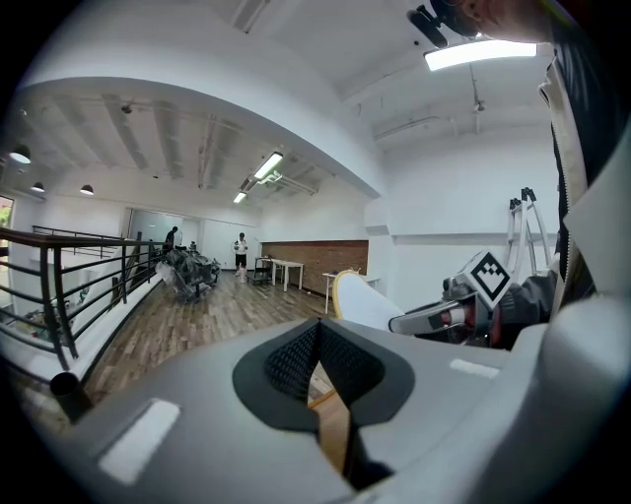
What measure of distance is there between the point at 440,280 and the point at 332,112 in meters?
2.727

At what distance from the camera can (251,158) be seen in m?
3.329

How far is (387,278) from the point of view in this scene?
225.6 cm

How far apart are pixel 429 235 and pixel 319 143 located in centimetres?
200.1

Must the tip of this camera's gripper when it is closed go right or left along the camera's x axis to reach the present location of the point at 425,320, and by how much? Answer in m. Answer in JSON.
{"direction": "right", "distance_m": 0.141}

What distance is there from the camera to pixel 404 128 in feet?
5.627

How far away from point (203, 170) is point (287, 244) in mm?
3600

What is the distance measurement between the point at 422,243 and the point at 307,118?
2289 mm

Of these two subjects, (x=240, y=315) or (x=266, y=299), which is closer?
(x=240, y=315)

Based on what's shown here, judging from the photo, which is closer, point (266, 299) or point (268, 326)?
point (268, 326)

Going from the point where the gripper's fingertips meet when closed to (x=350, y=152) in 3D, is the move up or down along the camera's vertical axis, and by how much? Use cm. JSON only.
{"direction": "up", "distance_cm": 127.6}

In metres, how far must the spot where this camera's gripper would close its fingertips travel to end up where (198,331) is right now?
2.187

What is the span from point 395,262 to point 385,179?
1.457 metres

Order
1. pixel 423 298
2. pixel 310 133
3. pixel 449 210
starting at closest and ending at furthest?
pixel 310 133, pixel 449 210, pixel 423 298

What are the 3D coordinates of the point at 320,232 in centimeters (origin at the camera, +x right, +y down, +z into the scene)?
(10.1, -35.0, 366.2)

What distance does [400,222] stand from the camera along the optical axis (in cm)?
218.1

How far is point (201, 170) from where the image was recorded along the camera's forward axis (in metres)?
3.601

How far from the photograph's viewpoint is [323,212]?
363.2 cm

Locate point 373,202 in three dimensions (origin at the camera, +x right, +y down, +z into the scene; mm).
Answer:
(967, -768, 2404)

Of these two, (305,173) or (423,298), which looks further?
(305,173)

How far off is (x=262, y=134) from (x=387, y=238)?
2.263 m

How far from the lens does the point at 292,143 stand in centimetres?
127.1

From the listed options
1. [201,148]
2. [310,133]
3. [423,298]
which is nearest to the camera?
[310,133]

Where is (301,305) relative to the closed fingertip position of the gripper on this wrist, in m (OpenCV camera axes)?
(-0.327, 1.151, 2.785)

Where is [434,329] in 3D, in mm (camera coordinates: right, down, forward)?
(160, 113, 155)

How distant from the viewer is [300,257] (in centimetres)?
434.8

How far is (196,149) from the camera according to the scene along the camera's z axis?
2.763m
